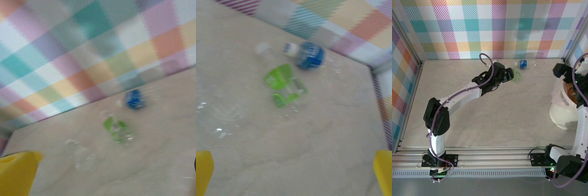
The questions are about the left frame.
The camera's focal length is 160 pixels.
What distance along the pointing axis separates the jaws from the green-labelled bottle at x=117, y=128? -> about 336 millimeters
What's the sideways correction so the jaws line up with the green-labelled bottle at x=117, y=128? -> right: 10 millimeters
